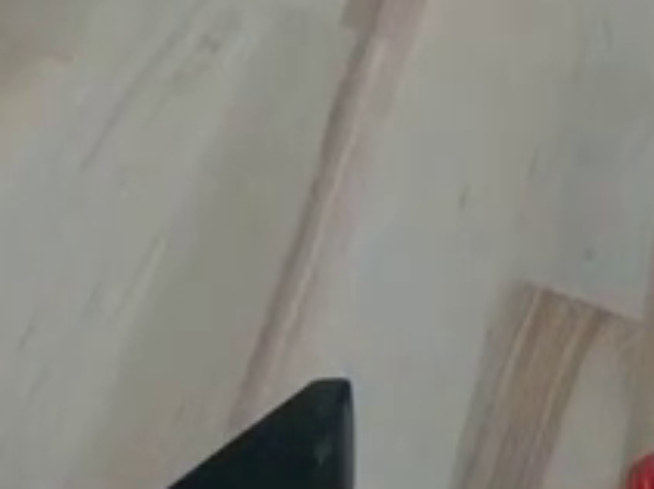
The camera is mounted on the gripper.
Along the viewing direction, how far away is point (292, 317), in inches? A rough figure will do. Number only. 10
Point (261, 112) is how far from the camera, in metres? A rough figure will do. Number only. 0.29
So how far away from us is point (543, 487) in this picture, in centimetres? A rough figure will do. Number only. 25
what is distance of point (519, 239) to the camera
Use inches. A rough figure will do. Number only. 11
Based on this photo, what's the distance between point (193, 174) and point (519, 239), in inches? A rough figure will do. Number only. 4
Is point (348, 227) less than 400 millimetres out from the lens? yes
